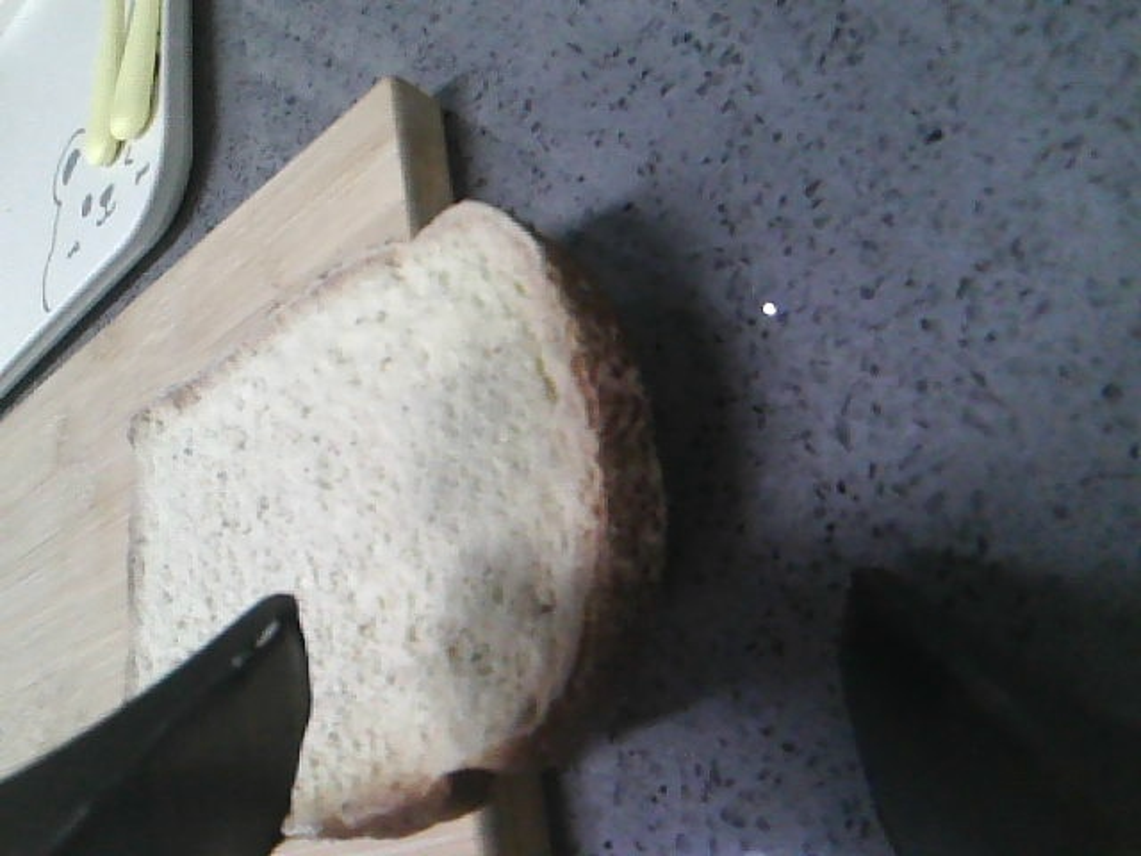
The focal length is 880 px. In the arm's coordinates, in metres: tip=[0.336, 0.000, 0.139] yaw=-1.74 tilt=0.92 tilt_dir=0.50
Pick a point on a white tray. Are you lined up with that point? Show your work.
White tray: pixel (81, 222)
Spot straight below the gripper: (620, 649)
Offset right in the image ~ -0.283 m
Offset up in the image ~ 0.185 m
Image right, in the arm's axes = (cos(yaw), sin(yaw)) = (cos(-1.74), sin(-1.74)) = (-0.168, -0.986)
Image up, in the arm's axes = (-sin(yaw), cos(yaw)) = (0.986, -0.168)
Move = offset right * image right + offset up * image up = -0.283 * (-0.168, -0.986) + 0.185 * (0.986, -0.168) = (0.230, 0.248) m
New position = tip + move = (0.336, 0.000) + (0.230, 0.248) = (0.566, 0.248) m
Distance to move = sqrt(0.230**2 + 0.248**2) = 0.338 m
Lined up (within 0.02 m)? 0.338 >= 0.02, so no
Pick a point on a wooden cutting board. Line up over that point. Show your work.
Wooden cutting board: pixel (369, 182)
Spot straight below the gripper: (620, 649)
Offset right in the image ~ -0.075 m
Offset up in the image ~ 0.111 m
Image right, in the arm's axes = (cos(yaw), sin(yaw)) = (cos(-1.74), sin(-1.74)) = (-0.168, -0.986)
Image up, in the arm's axes = (-sin(yaw), cos(yaw)) = (0.986, -0.168)
Move = offset right * image right + offset up * image up = -0.075 * (-0.168, -0.986) + 0.111 * (0.986, -0.168) = (0.122, 0.055) m
New position = tip + move = (0.336, 0.000) + (0.122, 0.055) = (0.458, 0.055) m
Distance to move = sqrt(0.122**2 + 0.055**2) = 0.134 m
Lined up before the move (within 0.02 m)? 0.134 >= 0.02, so no
